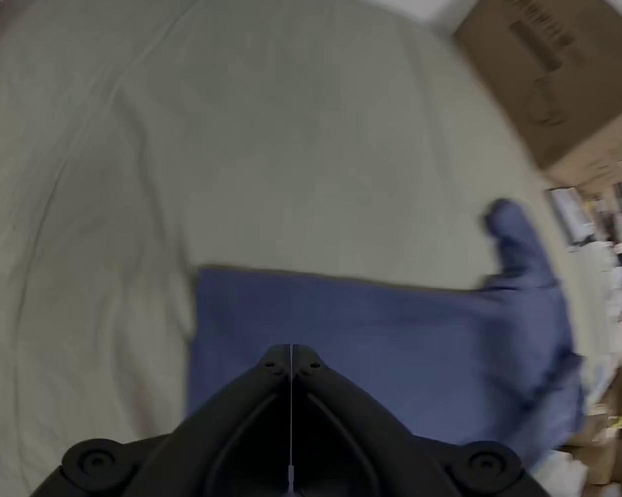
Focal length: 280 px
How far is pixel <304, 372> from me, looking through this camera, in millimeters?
Estimated at 90 millimeters.
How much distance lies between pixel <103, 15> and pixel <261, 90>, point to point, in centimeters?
That's roughly 34.0 centimeters.
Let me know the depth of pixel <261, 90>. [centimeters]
I'd estimate 32.1 centimeters.
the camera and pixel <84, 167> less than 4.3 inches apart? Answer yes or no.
no
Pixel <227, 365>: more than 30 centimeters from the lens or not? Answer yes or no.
no
